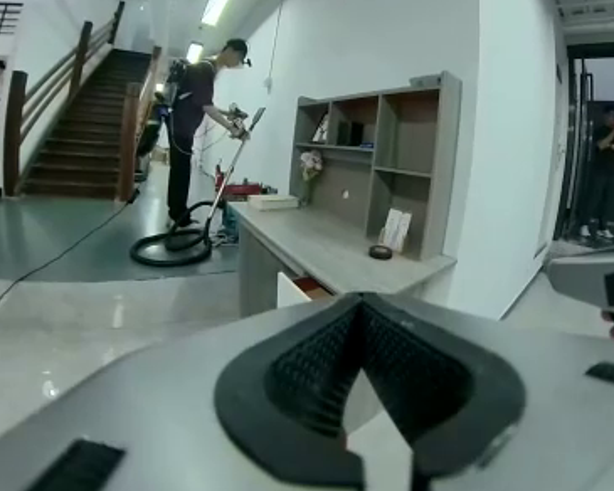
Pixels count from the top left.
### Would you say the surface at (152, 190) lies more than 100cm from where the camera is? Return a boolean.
true

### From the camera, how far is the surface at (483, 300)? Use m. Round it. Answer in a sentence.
From where the picture was taken, the surface at (483, 300) is about 1.07m away.

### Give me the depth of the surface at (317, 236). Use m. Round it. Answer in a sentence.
Measured from the camera, the surface at (317, 236) is 0.94m away.

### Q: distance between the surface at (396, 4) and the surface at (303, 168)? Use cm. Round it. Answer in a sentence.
The Euclidean distance from the surface at (396, 4) to the surface at (303, 168) measures 94cm.

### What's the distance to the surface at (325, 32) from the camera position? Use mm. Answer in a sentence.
The depth of the surface at (325, 32) is 1186mm.

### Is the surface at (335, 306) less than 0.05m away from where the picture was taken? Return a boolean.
false

